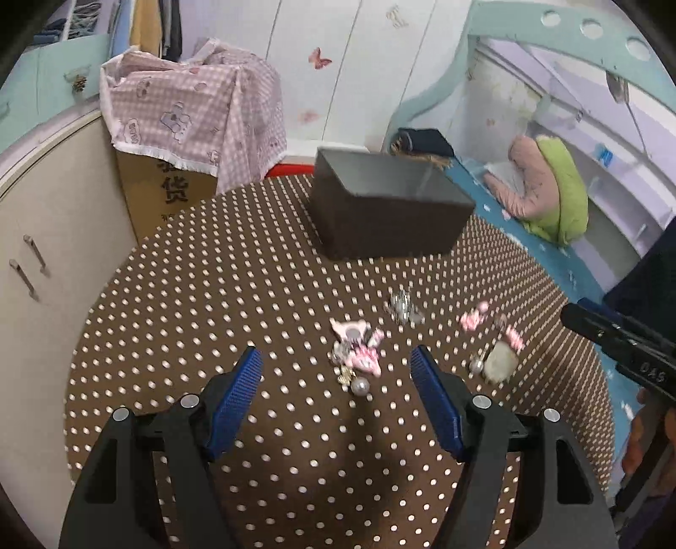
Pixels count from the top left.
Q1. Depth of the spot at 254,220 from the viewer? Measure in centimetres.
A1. 24.3 centimetres

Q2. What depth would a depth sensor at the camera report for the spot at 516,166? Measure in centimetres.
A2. 119.1 centimetres

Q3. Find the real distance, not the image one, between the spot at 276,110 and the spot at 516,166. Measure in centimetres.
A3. 138.3 centimetres

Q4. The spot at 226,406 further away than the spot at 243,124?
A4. no

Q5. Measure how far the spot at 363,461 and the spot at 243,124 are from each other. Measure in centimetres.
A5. 78.0 centimetres

